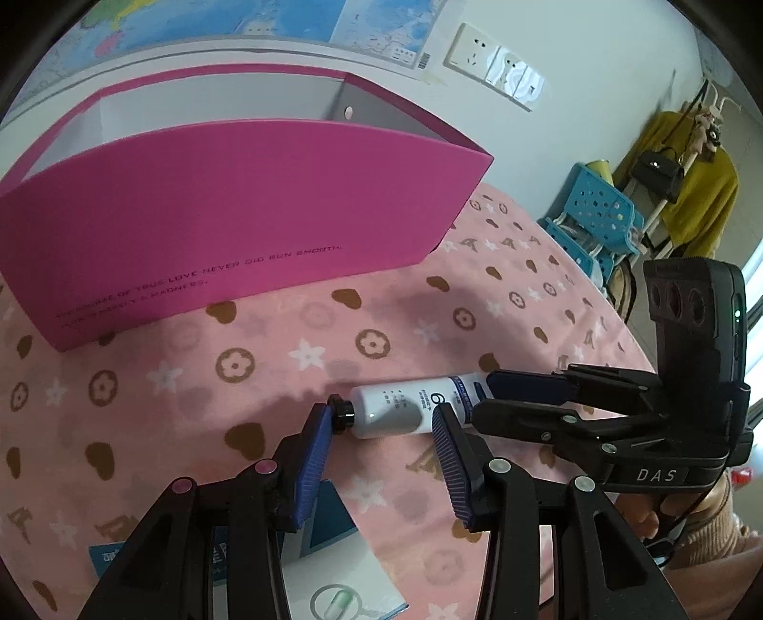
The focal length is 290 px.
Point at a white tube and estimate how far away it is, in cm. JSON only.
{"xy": [387, 408], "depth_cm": 12.7}
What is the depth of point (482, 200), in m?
0.382
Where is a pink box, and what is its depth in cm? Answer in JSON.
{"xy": [160, 201], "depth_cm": 8.3}
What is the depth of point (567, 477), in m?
0.154
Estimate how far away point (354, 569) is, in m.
0.083
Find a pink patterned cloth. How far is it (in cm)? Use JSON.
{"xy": [197, 395], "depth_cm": 11.9}
